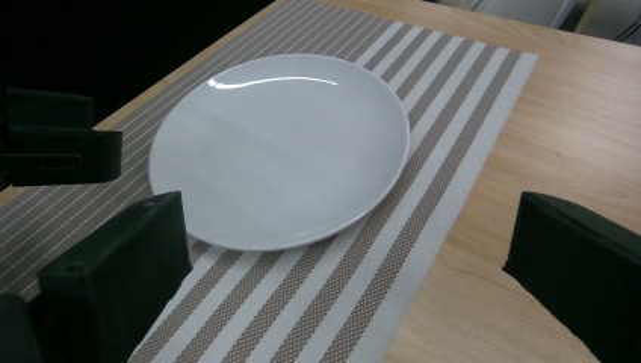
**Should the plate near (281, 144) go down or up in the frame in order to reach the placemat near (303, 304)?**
Down.

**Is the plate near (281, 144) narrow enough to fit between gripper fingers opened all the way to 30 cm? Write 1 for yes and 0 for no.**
1

